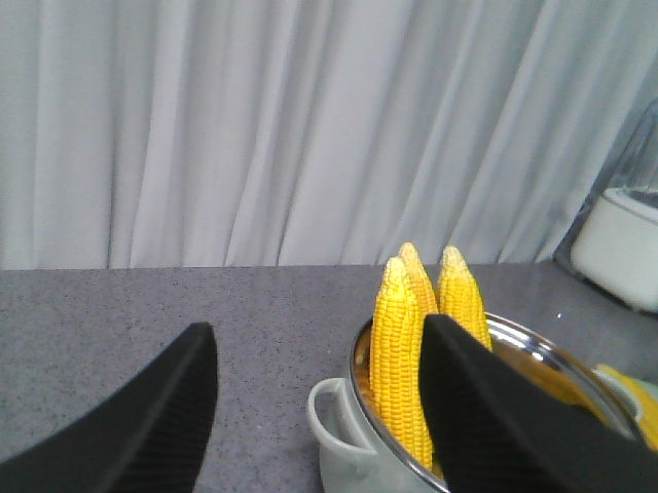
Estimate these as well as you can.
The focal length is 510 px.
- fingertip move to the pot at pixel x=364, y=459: 0.036 m right, 0.211 m down, 0.170 m forward
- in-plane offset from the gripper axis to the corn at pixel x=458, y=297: 0.140 m right, 0.169 m down
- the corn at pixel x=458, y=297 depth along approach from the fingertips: 0.321 m
